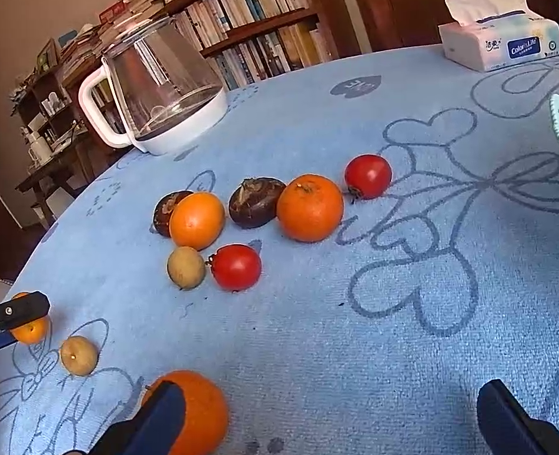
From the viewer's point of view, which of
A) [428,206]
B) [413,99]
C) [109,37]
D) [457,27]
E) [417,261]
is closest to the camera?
[417,261]

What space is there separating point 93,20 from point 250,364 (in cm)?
215.0

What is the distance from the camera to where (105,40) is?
149.5 cm

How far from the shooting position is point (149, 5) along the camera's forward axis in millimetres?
1276

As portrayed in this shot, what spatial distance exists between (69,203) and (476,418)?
11.480ft

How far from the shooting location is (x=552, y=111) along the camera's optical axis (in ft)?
0.424

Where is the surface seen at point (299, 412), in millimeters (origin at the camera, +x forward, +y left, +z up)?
(132, -7, -74)

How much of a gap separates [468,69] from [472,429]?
37.6cm

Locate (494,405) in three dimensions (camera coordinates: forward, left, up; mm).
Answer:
(80, -60, -49)

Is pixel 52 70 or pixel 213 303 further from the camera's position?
pixel 52 70

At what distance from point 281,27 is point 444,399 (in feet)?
4.511

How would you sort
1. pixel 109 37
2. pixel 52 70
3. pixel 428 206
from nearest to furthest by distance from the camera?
pixel 428 206 → pixel 109 37 → pixel 52 70

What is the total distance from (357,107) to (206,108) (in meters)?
0.230

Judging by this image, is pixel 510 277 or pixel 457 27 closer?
pixel 510 277

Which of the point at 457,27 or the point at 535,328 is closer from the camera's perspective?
the point at 535,328

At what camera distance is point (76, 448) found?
0.158 metres

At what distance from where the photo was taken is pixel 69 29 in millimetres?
1710

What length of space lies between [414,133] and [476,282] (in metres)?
0.155

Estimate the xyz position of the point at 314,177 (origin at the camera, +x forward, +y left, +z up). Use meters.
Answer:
(0.207, -0.020, 0.029)

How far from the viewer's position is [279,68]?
1.350 meters

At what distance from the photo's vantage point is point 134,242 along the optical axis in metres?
0.315

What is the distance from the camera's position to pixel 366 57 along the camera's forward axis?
483 mm

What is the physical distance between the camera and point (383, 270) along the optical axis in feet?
0.563
